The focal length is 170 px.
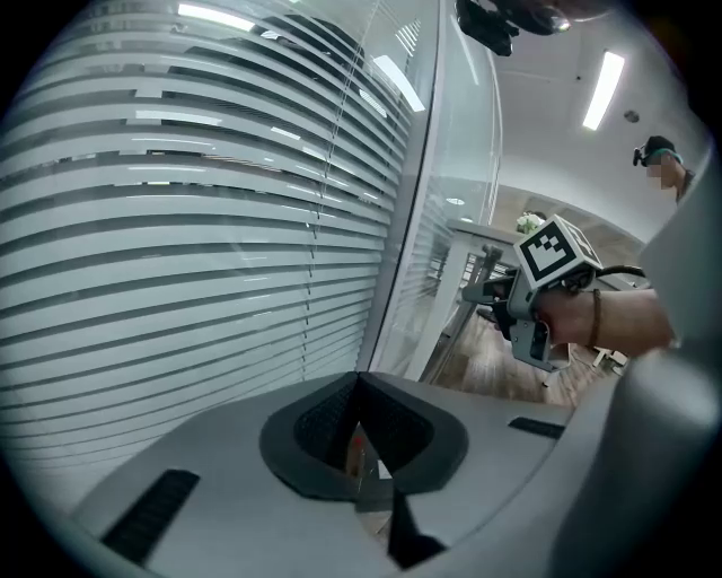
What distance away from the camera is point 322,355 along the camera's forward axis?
26.7 cm

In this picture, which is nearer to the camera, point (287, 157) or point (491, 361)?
point (287, 157)

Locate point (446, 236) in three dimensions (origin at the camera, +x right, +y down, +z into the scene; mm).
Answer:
(258, -158, 470)

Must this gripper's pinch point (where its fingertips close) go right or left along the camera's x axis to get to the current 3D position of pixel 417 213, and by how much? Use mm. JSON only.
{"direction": "right", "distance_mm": 94}

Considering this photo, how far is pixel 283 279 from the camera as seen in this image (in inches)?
6.78

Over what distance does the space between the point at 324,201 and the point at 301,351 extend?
0.652 feet

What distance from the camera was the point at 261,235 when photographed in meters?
0.139

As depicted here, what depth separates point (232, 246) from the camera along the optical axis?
12.4 centimetres

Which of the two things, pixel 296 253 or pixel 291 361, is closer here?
pixel 296 253

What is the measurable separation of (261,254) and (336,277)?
0.106 metres

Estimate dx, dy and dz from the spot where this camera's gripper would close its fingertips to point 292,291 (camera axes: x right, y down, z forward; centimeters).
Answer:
(-8.5, -5.0, 7.6)

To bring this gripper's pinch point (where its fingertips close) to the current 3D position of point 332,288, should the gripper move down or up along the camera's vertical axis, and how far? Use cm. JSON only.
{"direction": "up", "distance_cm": 5.4}

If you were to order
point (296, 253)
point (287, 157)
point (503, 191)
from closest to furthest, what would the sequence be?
1. point (287, 157)
2. point (296, 253)
3. point (503, 191)

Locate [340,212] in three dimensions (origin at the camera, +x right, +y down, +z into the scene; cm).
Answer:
(-2.5, -9.3, 19.7)

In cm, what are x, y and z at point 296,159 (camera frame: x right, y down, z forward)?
(-6.1, -12.3, 13.3)

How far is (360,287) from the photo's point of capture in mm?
281

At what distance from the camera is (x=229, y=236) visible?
0.119m

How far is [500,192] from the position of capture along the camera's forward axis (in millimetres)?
2294

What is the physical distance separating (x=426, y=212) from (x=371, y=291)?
0.738 feet

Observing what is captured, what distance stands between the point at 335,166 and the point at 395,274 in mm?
202

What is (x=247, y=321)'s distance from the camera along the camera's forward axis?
155 millimetres

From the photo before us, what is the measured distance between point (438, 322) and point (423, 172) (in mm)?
406

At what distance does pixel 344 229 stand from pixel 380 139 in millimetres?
138

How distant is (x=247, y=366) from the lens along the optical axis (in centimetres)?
16.7

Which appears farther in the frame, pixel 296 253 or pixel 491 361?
pixel 491 361

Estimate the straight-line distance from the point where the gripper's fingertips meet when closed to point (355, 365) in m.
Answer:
0.295

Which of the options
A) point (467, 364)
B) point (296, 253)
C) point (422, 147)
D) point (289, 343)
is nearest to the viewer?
point (296, 253)
